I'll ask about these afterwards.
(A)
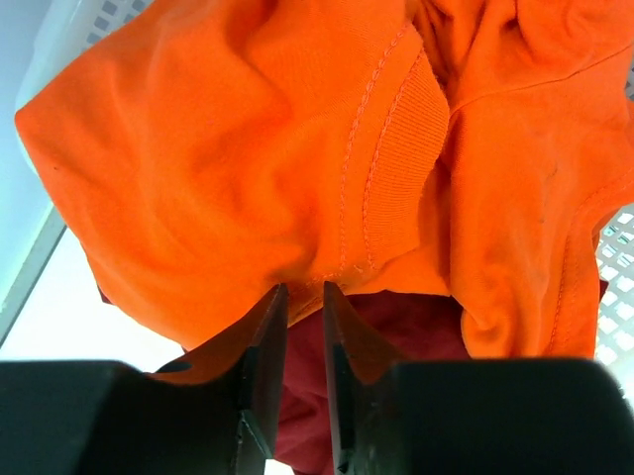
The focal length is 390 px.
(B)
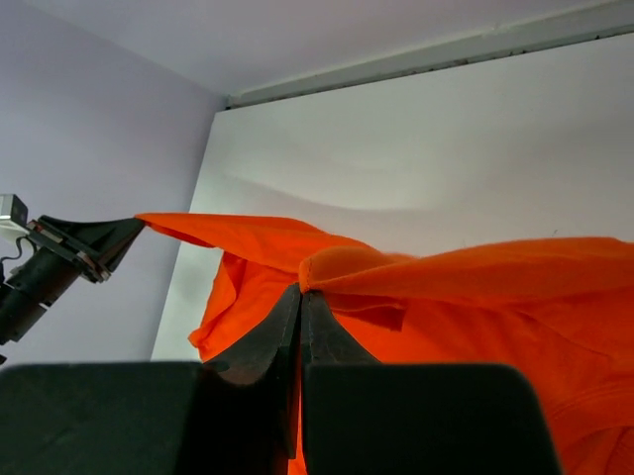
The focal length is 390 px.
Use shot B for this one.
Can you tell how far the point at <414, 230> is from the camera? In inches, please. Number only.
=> 14.9
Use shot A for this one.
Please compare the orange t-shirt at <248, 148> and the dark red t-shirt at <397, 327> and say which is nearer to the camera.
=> orange t-shirt
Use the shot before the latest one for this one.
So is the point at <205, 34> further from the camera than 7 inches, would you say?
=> No
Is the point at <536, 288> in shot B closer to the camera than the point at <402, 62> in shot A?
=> No
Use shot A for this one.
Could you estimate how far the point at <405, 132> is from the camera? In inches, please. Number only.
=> 4.6
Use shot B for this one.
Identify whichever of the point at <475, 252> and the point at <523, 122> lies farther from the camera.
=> point at <523, 122>
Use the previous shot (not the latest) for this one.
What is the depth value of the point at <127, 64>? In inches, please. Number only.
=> 5.9
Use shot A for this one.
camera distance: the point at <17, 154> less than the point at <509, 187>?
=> No
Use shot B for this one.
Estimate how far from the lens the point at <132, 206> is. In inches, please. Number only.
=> 30.9
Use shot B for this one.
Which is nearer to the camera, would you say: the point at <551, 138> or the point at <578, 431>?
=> point at <578, 431>
